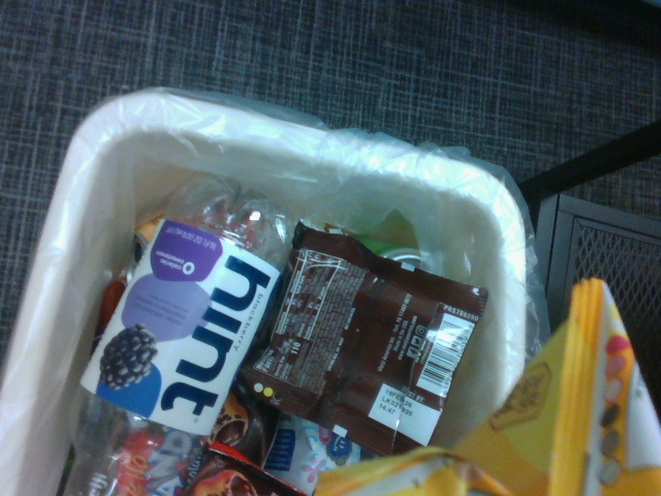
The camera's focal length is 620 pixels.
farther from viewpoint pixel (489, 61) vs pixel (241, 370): pixel (489, 61)
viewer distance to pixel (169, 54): 27.9 in
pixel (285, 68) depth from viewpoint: 28.9 in
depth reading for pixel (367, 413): 13.2 in
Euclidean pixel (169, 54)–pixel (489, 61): 15.3 in
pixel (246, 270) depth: 12.7 in
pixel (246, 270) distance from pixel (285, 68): 18.4 in
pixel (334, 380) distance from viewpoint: 13.4 in
